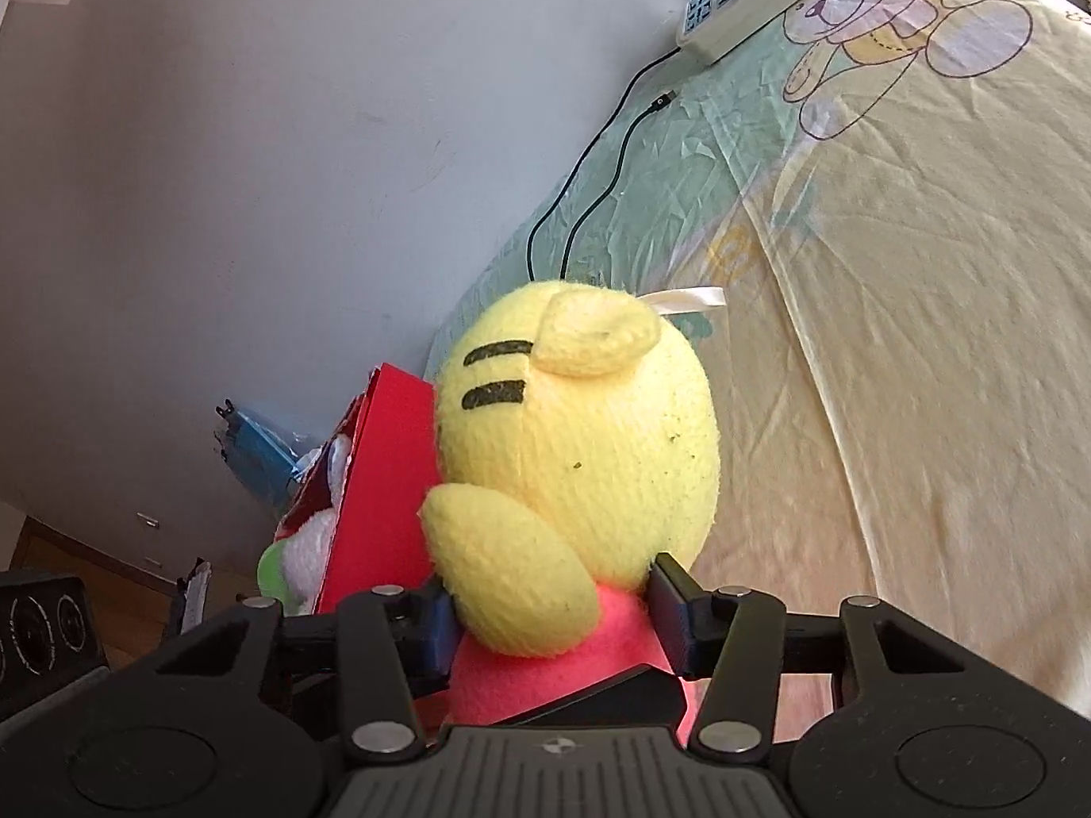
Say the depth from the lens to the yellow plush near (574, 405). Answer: Depth: 0.122 m.
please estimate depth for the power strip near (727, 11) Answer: The depth is 0.367 m.
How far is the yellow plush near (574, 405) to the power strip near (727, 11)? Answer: That's roughly 0.418 m.
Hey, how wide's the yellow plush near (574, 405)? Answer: 0.067 m or so.
